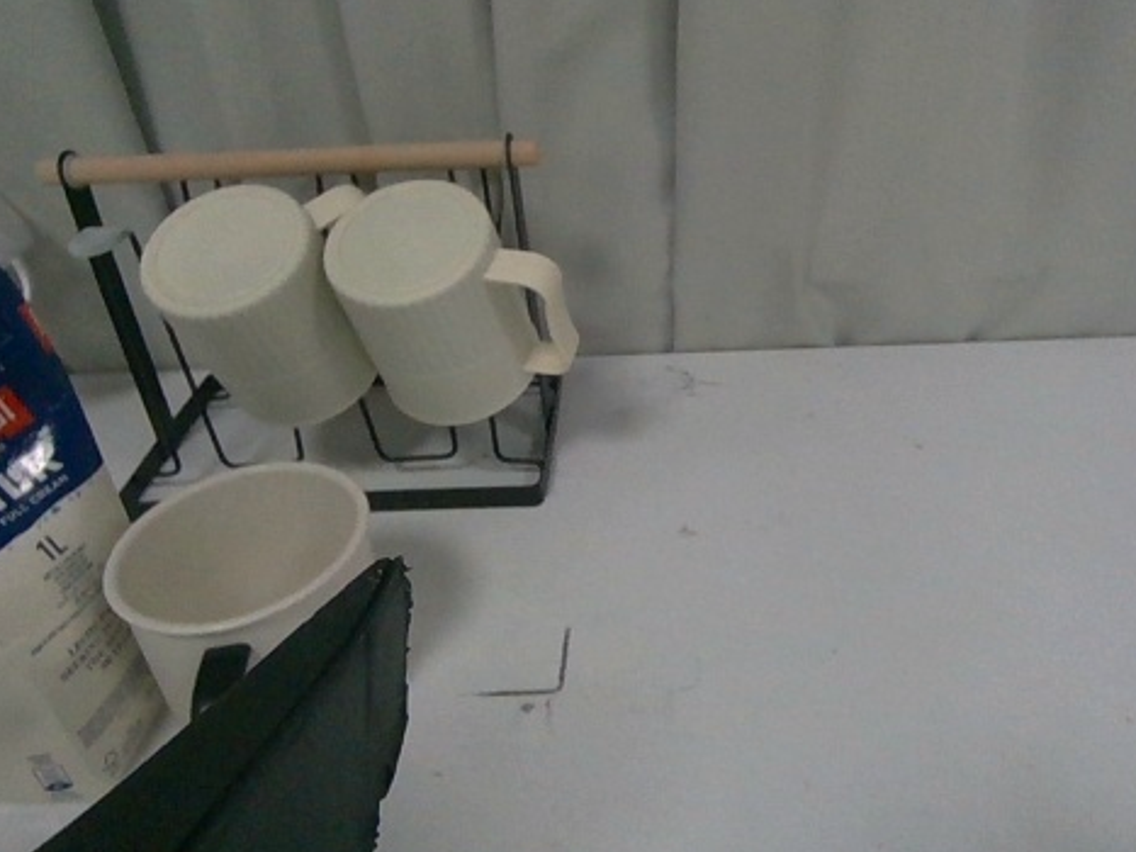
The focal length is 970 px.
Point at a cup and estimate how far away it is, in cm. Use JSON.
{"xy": [217, 573], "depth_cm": 40.2}
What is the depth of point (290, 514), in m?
0.407
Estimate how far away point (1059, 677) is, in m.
0.408
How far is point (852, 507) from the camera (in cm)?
50.5
